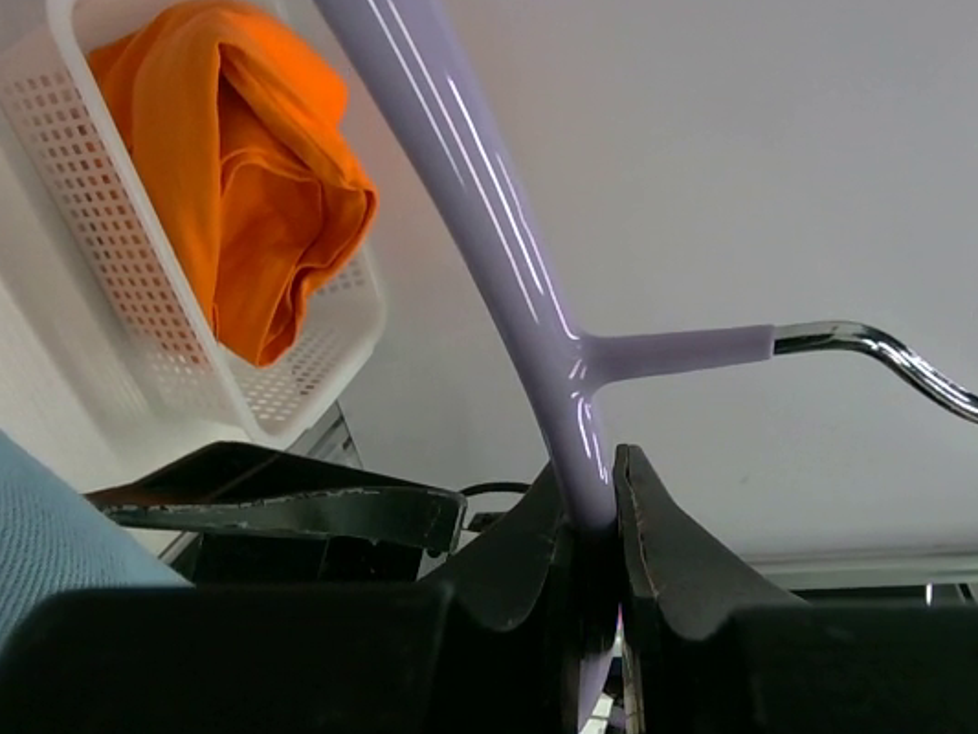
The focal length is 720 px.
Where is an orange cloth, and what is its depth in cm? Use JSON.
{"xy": [224, 105], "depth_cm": 45.6}
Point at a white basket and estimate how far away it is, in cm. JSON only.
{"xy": [48, 94], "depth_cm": 44.6}
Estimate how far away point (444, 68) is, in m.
0.07
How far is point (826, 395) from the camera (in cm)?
74.1
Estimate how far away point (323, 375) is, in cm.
65.7
